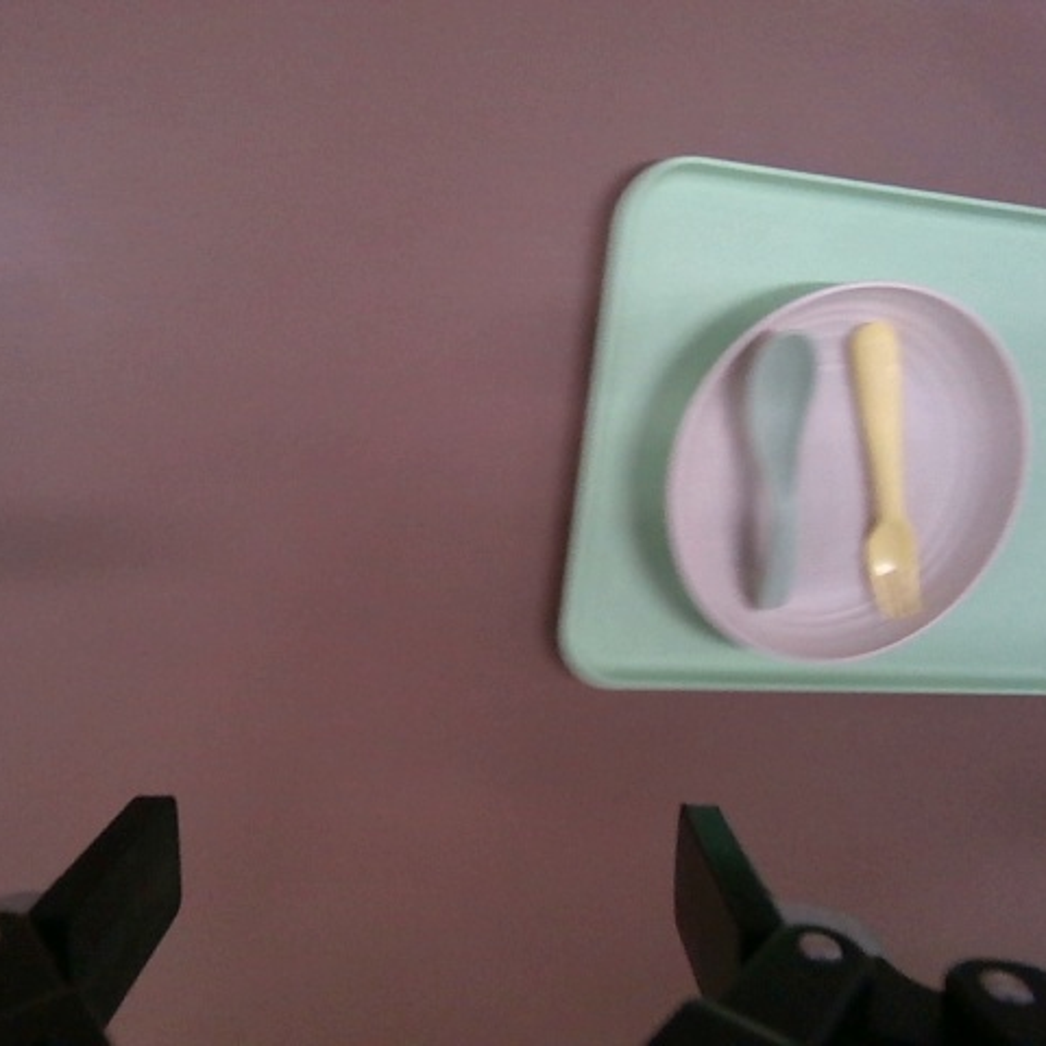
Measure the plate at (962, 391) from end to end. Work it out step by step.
Real size: about 19.7 cm
Edge pixels: (847, 286), (847, 659)
Size in the image = 659 - 286 = 373 px
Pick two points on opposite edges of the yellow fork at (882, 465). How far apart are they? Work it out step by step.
Real size: about 15.8 cm
Edge pixels: (870, 324), (896, 615)
Size in the image = sqrt((896 - 870)^2 + (615 - 324)^2) = 292 px
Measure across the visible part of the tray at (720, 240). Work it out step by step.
Real size: about 27.2 cm
Edge pixels: (864, 689), (874, 186)
Size in the image = sqrt((874 - 864)^2 + (689 - 186)^2) = 503 px
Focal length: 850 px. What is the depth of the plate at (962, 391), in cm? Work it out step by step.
Depth = focal length * real size / size in the image = 850 * 19.7 / 373 = 44.9 cm
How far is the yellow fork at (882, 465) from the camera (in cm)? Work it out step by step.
Depth = focal length * real size / size in the image = 850 * 15.8 / 292 = 46.0 cm
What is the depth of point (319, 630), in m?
0.421
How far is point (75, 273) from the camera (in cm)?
36.1
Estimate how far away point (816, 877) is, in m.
0.516
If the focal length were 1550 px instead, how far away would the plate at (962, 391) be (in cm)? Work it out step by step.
Depth = focal length * real size / size in the image = 1550 * 19.7 / 373 = 81.9 cm
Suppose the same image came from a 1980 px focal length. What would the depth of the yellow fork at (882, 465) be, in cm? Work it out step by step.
Depth = focal length * real size / size in the image = 1980 * 15.8 / 292 = 107.1 cm
